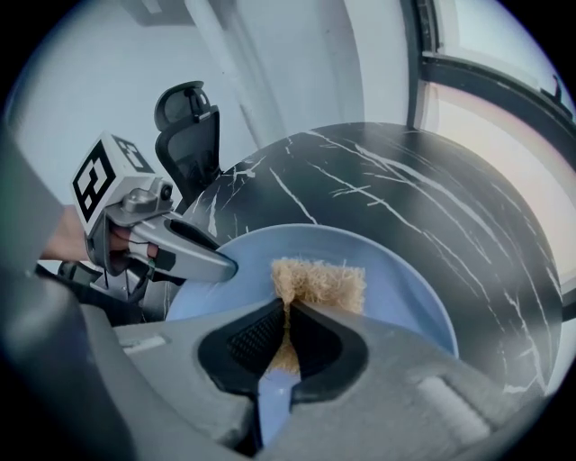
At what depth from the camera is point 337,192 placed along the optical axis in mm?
175

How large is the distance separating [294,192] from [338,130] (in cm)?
25.9

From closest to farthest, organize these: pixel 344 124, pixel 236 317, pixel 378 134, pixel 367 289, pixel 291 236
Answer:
pixel 236 317 → pixel 367 289 → pixel 291 236 → pixel 378 134 → pixel 344 124

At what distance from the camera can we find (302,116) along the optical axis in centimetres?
58.5

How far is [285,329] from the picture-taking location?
0.101 metres

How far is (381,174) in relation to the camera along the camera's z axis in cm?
17.0

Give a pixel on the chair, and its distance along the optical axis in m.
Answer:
(185, 122), 0.378 m

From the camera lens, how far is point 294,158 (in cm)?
26.6

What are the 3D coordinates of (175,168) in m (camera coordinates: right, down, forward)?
(-0.466, -0.253, 0.427)

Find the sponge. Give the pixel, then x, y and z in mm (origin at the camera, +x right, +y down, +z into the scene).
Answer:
[316, 284], at (22, 44, 104)

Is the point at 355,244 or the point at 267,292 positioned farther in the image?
the point at 267,292

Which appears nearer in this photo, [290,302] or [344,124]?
[290,302]

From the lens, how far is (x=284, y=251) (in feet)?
0.420

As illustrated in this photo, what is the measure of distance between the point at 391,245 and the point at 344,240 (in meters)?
0.061

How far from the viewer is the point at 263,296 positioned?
128 mm

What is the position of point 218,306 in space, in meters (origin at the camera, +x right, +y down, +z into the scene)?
(-0.079, 0.084, 0.129)

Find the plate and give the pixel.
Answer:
[405, 288]

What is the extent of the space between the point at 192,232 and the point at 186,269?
0.053 metres

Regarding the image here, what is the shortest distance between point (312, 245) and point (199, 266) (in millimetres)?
107

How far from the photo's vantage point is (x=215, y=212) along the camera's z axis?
24.5cm
